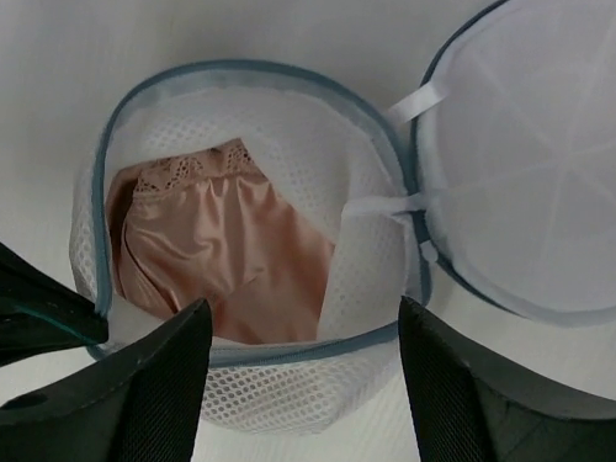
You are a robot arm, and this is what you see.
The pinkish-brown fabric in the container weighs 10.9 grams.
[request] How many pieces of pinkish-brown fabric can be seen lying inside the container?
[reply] One piece
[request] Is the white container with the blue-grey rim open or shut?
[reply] The container is open.
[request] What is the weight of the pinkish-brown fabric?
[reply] The pinkish-brown fabric weighs 10.9 grams.
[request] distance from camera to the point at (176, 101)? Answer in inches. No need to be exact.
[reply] 8
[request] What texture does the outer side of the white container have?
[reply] A fine mesh-like or dotted texture
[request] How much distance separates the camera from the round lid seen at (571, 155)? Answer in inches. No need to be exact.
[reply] 10
